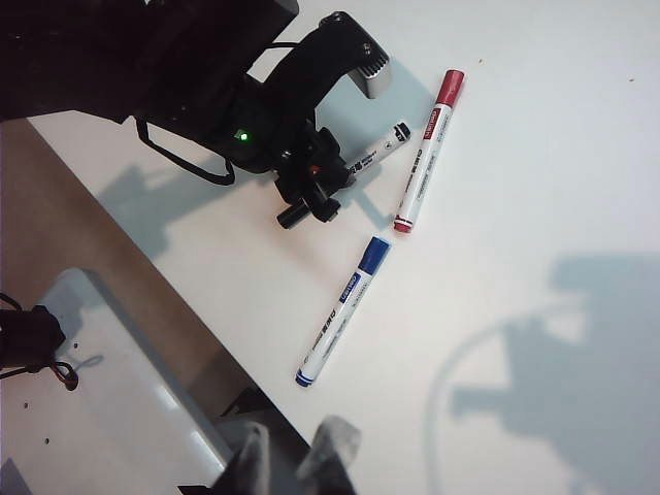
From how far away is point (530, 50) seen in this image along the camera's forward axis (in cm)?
39.6

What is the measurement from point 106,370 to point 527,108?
480 millimetres

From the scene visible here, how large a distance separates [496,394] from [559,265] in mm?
111

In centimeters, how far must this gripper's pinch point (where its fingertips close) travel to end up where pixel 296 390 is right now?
33.8

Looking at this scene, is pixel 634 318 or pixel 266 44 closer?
pixel 266 44

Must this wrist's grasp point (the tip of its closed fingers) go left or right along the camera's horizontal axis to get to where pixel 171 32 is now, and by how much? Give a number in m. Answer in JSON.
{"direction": "left", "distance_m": 0.071}

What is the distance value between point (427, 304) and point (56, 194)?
1.640m

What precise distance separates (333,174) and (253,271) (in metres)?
0.133

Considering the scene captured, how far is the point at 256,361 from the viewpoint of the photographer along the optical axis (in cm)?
43.7

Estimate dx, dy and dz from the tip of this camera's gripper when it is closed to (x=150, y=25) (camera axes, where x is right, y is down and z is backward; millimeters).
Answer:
(-79, -142, -127)

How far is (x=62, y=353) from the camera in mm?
519

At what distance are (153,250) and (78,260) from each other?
4.123 feet

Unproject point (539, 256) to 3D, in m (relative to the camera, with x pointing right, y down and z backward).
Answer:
(0.161, 0.008, -0.371)

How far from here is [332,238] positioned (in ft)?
1.410

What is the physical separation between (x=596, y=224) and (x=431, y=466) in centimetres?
22.9

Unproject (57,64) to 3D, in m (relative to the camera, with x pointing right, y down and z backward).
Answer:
(-0.123, -0.080, -0.208)

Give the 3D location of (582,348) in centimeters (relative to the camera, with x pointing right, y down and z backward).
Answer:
(18.4, 7.6, -35.2)

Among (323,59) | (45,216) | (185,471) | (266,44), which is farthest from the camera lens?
(45,216)

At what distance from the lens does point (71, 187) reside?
1617 millimetres

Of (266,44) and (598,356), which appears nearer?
(266,44)

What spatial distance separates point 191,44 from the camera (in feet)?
0.787

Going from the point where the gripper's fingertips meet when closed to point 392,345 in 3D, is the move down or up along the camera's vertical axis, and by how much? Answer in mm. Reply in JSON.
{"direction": "down", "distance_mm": 48}

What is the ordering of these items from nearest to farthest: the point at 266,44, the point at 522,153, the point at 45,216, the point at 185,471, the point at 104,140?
the point at 266,44, the point at 522,153, the point at 185,471, the point at 104,140, the point at 45,216

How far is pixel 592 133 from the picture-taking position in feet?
1.217

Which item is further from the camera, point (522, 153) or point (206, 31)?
point (522, 153)

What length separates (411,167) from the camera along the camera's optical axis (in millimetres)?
415

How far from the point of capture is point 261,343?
43.8cm
